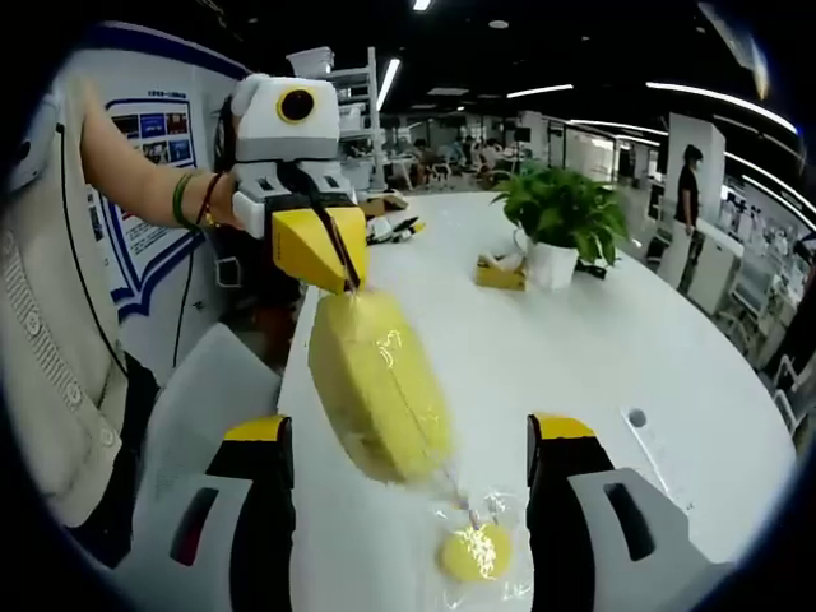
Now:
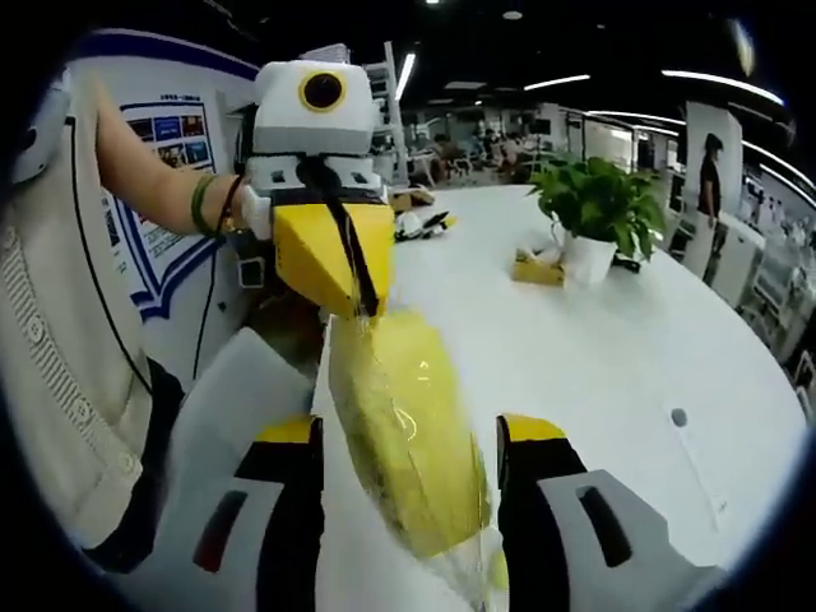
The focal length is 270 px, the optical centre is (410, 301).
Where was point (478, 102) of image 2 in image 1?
[461, 108]
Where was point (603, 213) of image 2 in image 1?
[564, 221]
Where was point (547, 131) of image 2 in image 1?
[527, 139]
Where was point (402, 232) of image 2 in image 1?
[372, 236]
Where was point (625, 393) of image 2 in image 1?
[580, 392]
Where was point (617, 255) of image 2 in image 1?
[581, 261]
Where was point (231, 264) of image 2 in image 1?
[209, 263]
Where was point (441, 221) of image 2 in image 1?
[410, 226]
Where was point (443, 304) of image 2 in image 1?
[406, 306]
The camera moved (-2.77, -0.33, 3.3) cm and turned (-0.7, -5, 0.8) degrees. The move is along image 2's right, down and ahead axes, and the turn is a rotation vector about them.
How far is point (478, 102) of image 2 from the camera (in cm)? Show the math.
Match in image 1: (461, 108)
Lens distortion: too large to triangulate
Depth by eye ≈ 451.0 cm
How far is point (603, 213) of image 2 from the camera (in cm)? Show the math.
Match in image 1: (564, 221)
Lens distortion: too large to triangulate
Depth by eye ≈ 45.1 cm
